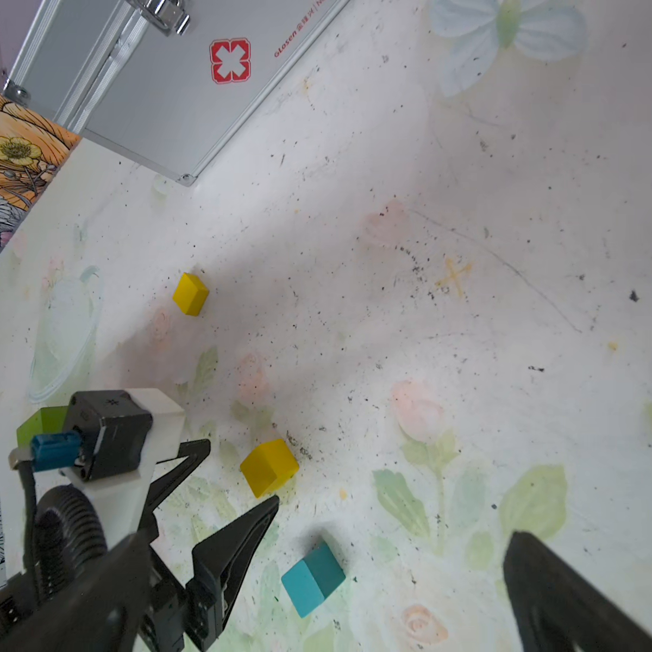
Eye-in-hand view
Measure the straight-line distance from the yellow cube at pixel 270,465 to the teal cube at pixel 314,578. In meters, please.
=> 0.081 metres.
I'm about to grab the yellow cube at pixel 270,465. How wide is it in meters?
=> 0.041 metres.
